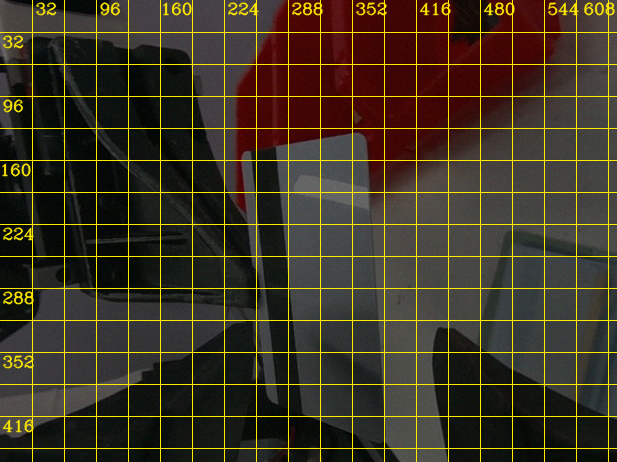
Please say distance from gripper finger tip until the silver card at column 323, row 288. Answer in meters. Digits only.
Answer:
0.015
